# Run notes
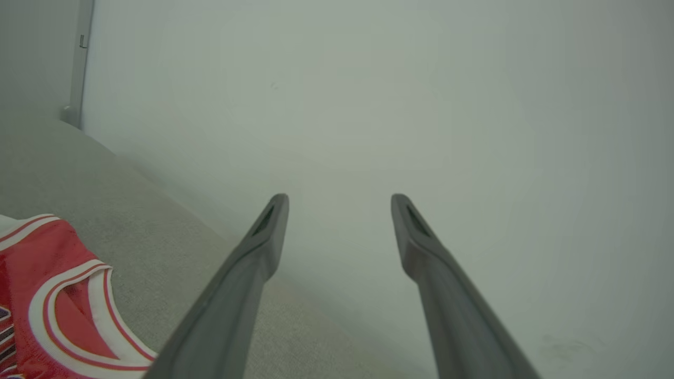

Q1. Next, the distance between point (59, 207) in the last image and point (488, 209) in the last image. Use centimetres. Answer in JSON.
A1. {"answer_cm": 66.2}

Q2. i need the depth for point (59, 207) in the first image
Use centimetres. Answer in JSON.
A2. {"answer_cm": 32.8}

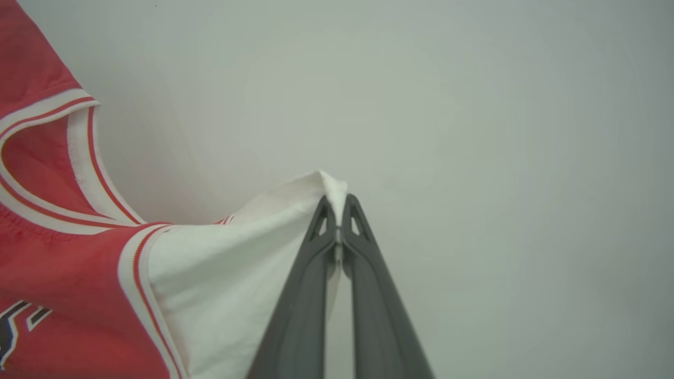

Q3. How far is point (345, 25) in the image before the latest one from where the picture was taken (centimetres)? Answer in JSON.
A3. {"answer_cm": 47.9}

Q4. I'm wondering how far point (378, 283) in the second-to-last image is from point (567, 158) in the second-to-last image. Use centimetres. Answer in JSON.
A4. {"answer_cm": 41.2}

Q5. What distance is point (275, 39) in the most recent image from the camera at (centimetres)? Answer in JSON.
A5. {"answer_cm": 29.1}

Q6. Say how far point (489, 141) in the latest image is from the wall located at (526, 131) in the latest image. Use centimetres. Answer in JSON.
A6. {"answer_cm": 4.1}

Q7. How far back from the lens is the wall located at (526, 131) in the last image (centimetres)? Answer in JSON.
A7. {"answer_cm": 28.5}

